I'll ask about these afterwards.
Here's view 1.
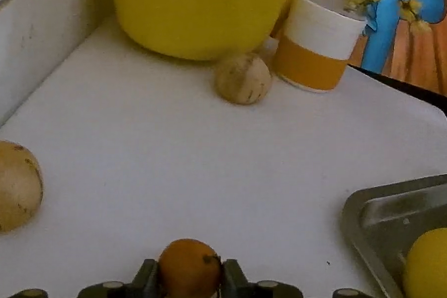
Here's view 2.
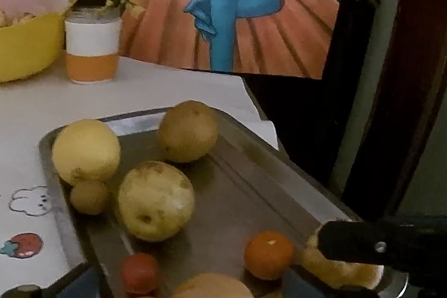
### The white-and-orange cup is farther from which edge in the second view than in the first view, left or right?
Right.

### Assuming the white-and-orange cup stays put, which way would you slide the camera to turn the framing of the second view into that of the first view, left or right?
Left.

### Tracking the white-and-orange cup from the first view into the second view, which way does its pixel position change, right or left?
Left.

